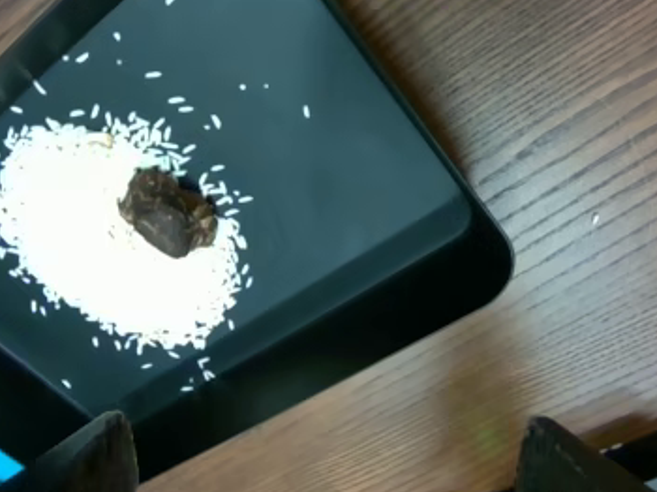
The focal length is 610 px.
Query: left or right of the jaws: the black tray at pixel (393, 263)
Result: right
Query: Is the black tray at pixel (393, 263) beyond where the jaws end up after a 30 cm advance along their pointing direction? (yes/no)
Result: no
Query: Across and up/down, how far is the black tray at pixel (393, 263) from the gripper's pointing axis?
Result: right: 3.2 cm and down: 6.6 cm
